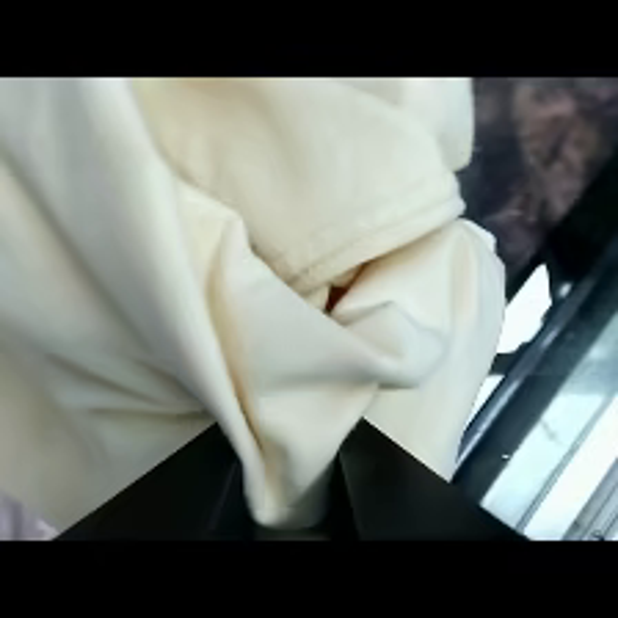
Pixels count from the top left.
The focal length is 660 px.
pixel <564, 271> depth	0.418 meters
depth of pixel <605, 285>	0.427 meters
pixel <566, 448> camera distance	0.420 meters
range to pixel <583, 442>	0.424 meters
depth of pixel <597, 475>	0.437 meters
estimated depth of pixel <528, 382>	0.417 meters
estimated depth of pixel <531, 227>	0.400 meters
